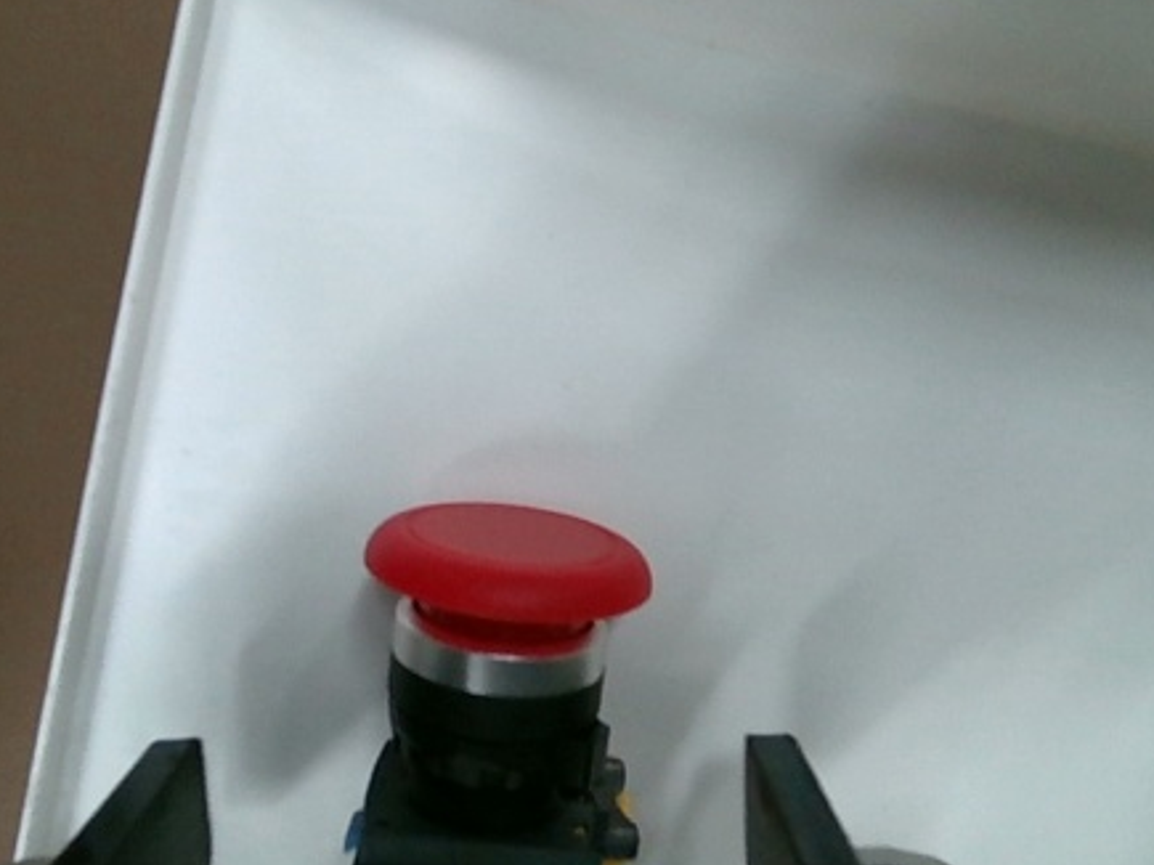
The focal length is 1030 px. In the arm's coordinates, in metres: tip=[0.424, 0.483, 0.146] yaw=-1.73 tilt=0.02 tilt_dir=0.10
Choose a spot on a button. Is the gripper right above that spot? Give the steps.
Button: at (502, 664)
Spot straight below the gripper: (474, 765)
Gap right in the image ≈ 0.007 m
Gap up in the image ≈ 0.027 m
Image right, in the arm's axes = (cos(yaw), sin(yaw)) = (cos(-1.73), sin(-1.73)) = (-0.159, -0.987)
Image up, in the arm's axes = (-sin(yaw), cos(yaw)) = (0.987, -0.159)
Move = gap right × image right + gap up × image up = 0.007 × (-0.159, -0.987) + 0.027 × (0.987, -0.159) = (0.026, -0.011) m
Target = tip + move = (0.424, 0.483) + (0.026, -0.011) = (0.450, 0.472) m
Length of the move = √(0.026² + (-0.011)²) = 0.028 m
Lined up (within 0.02 m)? 0.028 ≥ 0.02, so no
